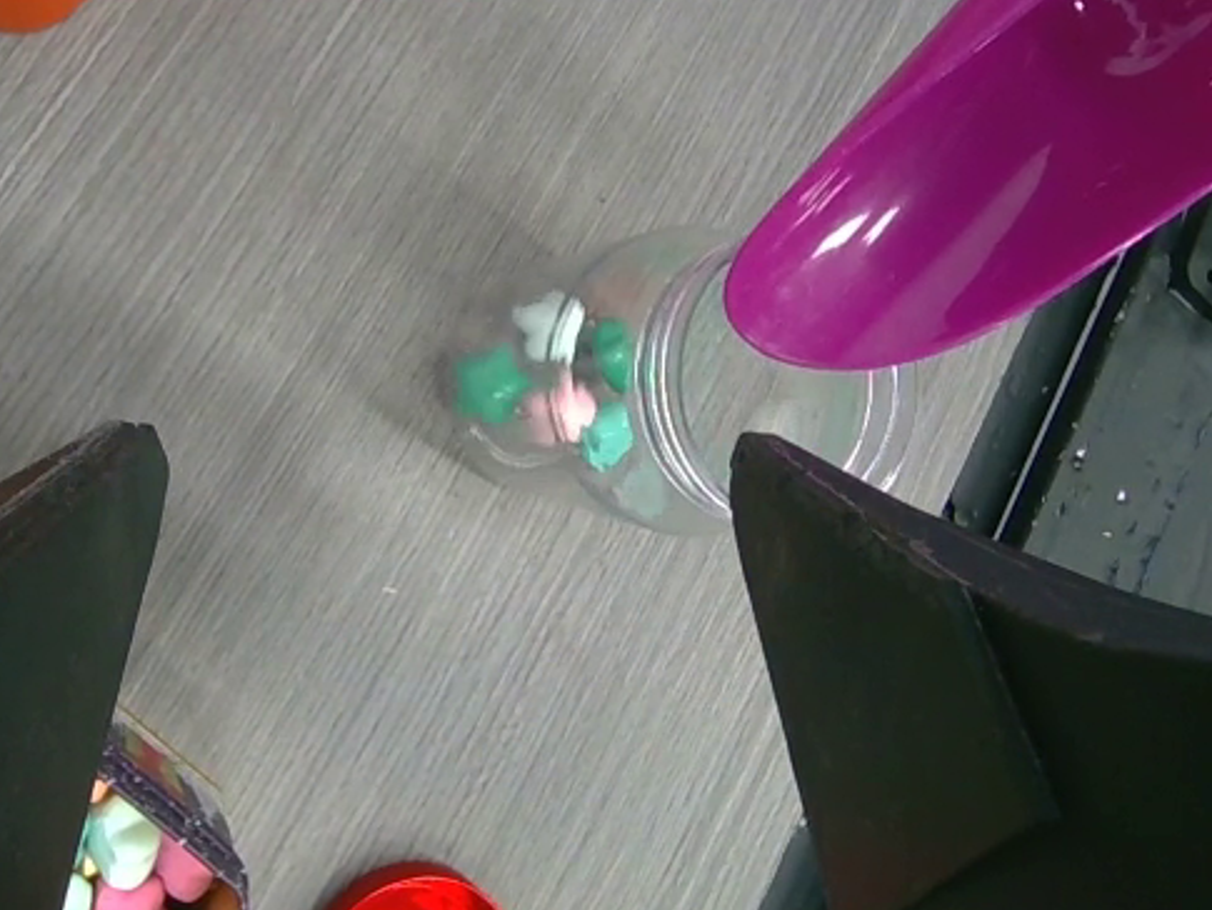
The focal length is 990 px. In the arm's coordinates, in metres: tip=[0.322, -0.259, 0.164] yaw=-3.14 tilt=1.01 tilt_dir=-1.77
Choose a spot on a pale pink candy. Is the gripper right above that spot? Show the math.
Pale pink candy: pixel (176, 878)
Where the gripper would land: (291, 435)
Error right in the image ≈ -0.031 m
Error up in the image ≈ -0.115 m
Image right, in the arm's axes = (cos(yaw), sin(yaw)) = (cos(-3.14), sin(-3.14)) = (-1.000, -0.002)
Image up, in the arm's axes = (-sin(yaw), cos(yaw)) = (0.002, -1.000)
Move = error right · image right + error up · image up = -0.031 · (-1.000, -0.002) + (-0.115) · (0.002, -1.000) = (0.031, 0.115) m
New position = tip + move = (0.322, -0.259) + (0.031, 0.115) = (0.353, -0.144) m
Length of the move = √(0.031² + 0.115²) = 0.119 m
Lined up (within 0.02 m)? 0.119 ≥ 0.02, so no
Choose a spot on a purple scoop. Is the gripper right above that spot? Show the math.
Purple scoop: pixel (1080, 96)
Where the gripper would land: (291, 435)
Error right in the image ≈ 0.122 m
Error up in the image ≈ 0.065 m
Image right, in the arm's axes = (cos(yaw), sin(yaw)) = (cos(-3.14), sin(-3.14)) = (-1.000, -0.002)
Image up, in the arm's axes = (-sin(yaw), cos(yaw)) = (0.002, -1.000)
Move = error right · image right + error up · image up = 0.122 · (-1.000, -0.002) + 0.065 · (0.002, -1.000) = (-0.122, -0.065) m
New position = tip + move = (0.322, -0.259) + (-0.122, -0.065) = (0.200, -0.324) m
Length of the move = √((-0.122)² + (-0.065)²) = 0.138 m
Lined up (within 0.02 m)? 0.138 ≥ 0.02, so no
